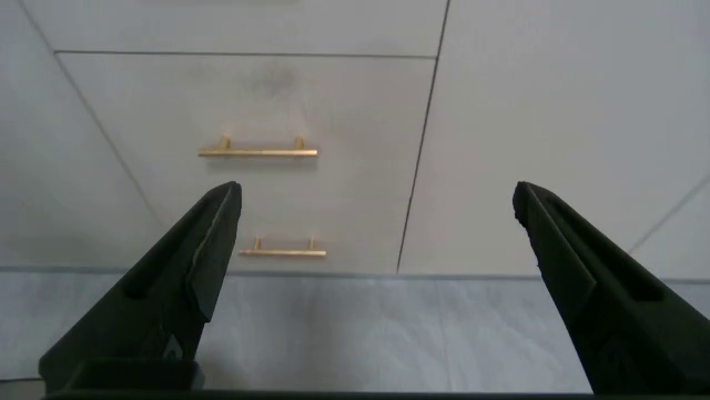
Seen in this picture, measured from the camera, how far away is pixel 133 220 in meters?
0.582

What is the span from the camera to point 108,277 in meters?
0.831

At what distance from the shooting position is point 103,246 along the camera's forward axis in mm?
651

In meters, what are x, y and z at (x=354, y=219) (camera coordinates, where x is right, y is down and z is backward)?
(0.002, 0.032, -0.569)

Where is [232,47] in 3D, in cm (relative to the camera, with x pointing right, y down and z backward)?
(-11.6, -14.6, -34.7)

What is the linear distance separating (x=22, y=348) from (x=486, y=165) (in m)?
0.939

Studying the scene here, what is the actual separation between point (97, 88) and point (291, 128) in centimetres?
20.8

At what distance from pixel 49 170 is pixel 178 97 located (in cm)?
25.5

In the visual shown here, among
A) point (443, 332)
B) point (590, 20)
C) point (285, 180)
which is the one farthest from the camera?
point (443, 332)

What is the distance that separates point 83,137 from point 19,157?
11.3 centimetres

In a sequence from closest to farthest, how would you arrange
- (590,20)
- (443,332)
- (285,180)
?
(590,20) → (285,180) → (443,332)

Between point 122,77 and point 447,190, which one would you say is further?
point 447,190

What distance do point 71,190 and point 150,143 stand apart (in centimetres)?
18.6

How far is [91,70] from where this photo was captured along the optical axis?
0.368 m

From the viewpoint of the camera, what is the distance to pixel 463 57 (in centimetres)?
35.5

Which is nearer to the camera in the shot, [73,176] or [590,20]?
[590,20]

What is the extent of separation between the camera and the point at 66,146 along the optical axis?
455mm

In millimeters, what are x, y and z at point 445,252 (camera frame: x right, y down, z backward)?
(165, 96, -650)

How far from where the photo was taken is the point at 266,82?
0.379 m

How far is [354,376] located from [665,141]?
0.595 metres

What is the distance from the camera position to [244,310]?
2.453ft

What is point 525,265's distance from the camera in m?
0.690

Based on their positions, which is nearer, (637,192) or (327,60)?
(327,60)
